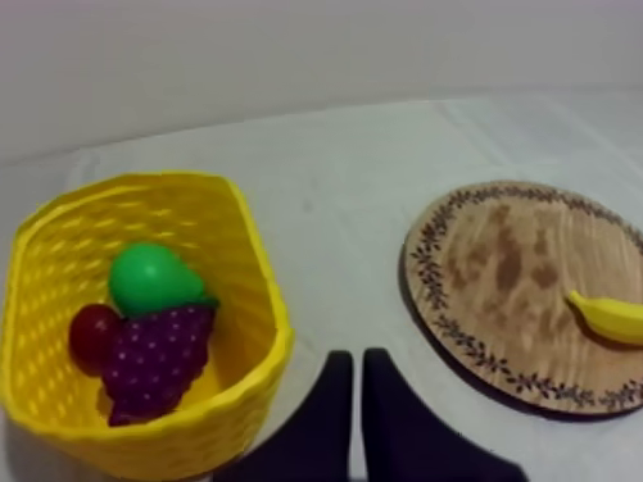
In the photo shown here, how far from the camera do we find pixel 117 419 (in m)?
0.303

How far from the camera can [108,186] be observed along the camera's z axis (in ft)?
1.244

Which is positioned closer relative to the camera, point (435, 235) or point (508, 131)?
point (435, 235)

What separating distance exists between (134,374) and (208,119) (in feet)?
1.317

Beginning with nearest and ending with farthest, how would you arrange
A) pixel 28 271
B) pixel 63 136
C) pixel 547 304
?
pixel 28 271 → pixel 547 304 → pixel 63 136

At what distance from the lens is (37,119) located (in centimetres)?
54.7

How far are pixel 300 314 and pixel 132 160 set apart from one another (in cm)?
33.3

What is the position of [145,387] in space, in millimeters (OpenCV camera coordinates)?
(-120, 99, 312)

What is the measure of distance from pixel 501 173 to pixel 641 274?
8.44 inches

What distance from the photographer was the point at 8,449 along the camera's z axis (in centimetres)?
31.1

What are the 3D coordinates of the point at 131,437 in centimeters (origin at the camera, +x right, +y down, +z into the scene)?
(-9.5, 9.7, 21.9)

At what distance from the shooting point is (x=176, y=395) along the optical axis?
319 millimetres

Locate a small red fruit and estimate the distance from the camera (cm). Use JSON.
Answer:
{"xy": [89, 336], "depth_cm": 34.2}

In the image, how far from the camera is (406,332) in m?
0.400

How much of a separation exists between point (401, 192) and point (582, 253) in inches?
8.07

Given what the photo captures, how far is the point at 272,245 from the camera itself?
0.481 metres

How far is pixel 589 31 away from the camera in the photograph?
68.8 centimetres

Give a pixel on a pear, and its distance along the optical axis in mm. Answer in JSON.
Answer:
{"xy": [146, 276], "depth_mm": 369}

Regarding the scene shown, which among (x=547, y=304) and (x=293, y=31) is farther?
(x=293, y=31)
